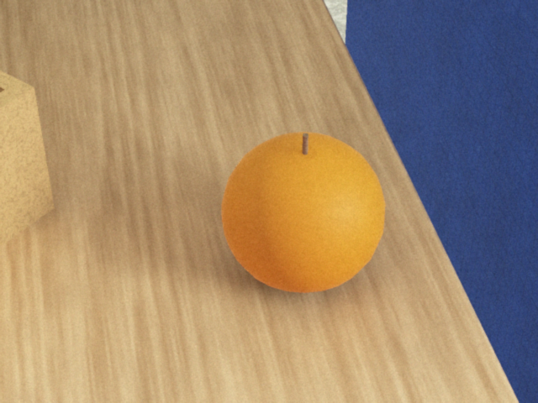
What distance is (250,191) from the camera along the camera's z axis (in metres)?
0.48

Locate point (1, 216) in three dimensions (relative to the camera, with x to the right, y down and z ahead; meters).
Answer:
(-0.130, 0.007, 0.533)

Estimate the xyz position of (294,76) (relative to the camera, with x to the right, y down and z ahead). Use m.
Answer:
(0.015, -0.074, 0.654)

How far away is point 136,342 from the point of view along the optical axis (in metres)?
0.49

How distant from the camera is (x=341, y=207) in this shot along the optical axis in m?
0.48

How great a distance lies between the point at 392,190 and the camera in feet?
1.89

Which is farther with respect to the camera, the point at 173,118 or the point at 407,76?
the point at 407,76

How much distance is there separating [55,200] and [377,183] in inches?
6.88

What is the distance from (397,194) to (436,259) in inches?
2.02

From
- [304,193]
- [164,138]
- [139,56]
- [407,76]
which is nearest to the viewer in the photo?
[304,193]

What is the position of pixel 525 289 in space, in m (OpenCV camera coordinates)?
(0.252, 0.086, 1.079)

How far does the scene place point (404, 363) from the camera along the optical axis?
0.49 m

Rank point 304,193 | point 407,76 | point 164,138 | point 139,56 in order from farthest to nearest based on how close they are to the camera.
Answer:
point 407,76 > point 139,56 > point 164,138 > point 304,193

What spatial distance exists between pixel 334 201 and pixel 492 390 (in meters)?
0.11

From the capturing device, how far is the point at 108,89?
2.113ft

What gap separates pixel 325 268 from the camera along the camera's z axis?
1.582 ft

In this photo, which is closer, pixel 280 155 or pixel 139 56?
pixel 280 155

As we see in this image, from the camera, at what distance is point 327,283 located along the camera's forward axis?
0.49m

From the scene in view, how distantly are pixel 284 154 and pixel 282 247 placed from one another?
0.139 ft

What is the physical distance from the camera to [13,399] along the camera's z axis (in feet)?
1.54

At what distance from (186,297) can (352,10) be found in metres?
1.13

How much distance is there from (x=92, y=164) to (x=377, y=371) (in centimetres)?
20.3
